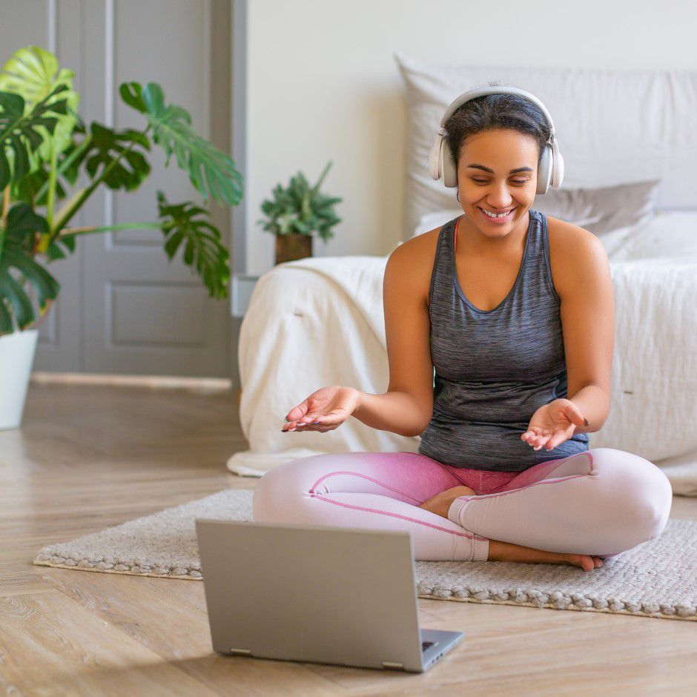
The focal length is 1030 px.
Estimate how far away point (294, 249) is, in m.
3.719
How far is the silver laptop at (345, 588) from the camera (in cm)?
112.1
